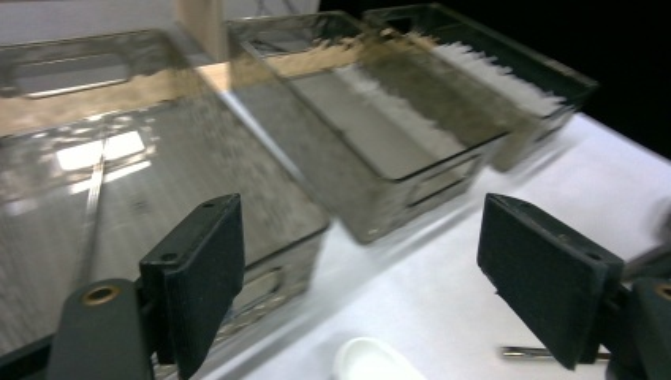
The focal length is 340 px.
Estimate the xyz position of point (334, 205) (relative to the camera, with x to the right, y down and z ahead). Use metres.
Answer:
(-0.001, 0.012, 0.287)

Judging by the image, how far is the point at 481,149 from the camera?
0.28 m

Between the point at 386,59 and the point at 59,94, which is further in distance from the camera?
the point at 386,59

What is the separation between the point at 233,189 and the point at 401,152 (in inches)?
7.09

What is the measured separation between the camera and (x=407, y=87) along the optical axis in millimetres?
376

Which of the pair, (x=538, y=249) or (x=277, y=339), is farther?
(x=277, y=339)

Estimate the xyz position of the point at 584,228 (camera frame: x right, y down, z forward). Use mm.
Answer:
(250, 39, 341)

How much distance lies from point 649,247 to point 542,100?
21.5cm

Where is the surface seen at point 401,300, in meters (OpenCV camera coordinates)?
(0.048, 0.080, 0.251)

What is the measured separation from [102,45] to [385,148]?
276mm

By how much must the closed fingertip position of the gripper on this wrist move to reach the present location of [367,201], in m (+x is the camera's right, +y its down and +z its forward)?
(0.014, 0.001, 0.134)

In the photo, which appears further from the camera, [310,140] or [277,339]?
[310,140]

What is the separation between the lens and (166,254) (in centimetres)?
6.5

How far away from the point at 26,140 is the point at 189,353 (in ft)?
1.09

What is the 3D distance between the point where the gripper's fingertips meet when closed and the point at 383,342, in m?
0.14

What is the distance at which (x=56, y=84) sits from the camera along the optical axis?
11.51 inches

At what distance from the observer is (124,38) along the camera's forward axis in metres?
0.29

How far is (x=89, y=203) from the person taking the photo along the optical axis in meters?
0.26

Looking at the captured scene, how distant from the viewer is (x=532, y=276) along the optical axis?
78 mm

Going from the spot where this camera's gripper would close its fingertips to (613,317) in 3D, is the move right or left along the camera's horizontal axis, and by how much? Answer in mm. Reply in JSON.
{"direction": "right", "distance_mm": 42}

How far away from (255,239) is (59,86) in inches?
8.72

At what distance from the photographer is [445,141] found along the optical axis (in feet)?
1.18

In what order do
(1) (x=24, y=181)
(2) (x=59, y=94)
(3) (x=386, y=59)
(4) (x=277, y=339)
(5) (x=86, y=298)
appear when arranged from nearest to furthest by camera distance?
(5) (x=86, y=298)
(4) (x=277, y=339)
(1) (x=24, y=181)
(2) (x=59, y=94)
(3) (x=386, y=59)

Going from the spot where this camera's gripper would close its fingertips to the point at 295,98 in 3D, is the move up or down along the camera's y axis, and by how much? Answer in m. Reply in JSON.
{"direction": "up", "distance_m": 0.082}

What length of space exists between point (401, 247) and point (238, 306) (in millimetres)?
147

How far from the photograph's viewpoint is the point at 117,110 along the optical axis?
331mm

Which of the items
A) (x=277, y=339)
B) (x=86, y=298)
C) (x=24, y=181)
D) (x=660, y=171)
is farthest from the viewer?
(x=660, y=171)
